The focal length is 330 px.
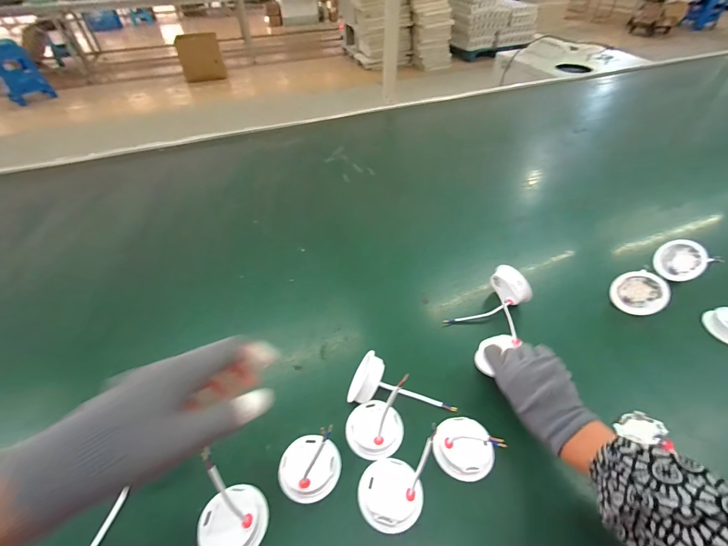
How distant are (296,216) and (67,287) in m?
0.50

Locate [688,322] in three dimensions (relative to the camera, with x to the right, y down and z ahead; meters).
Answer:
(0.549, 0.083, 0.566)

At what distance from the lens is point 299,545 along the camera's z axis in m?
0.37

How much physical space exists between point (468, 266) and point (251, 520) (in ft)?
1.89

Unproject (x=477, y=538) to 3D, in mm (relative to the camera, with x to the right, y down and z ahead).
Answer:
(125, 292, 368)

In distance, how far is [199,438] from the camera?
21.8cm

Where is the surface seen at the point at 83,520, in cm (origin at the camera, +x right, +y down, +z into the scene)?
(-31.2, 27.6, 37.2)

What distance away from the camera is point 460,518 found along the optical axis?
377 mm

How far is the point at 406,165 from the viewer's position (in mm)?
946

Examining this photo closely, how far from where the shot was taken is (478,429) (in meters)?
0.42

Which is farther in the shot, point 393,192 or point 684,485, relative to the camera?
point 393,192

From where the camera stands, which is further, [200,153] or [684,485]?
[200,153]

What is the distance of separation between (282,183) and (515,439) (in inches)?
30.54

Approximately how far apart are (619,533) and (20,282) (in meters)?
1.02

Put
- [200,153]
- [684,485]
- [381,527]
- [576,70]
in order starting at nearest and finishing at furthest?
1. [684,485]
2. [381,527]
3. [200,153]
4. [576,70]

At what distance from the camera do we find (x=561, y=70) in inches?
74.47

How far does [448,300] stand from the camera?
2.241 feet

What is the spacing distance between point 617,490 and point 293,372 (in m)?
0.40

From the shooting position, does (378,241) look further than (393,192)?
No

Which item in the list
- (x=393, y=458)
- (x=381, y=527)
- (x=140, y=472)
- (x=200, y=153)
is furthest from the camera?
(x=200, y=153)

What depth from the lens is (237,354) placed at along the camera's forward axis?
26.8 cm

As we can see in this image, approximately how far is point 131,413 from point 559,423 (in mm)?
407

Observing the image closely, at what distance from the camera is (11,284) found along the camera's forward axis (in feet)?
2.20
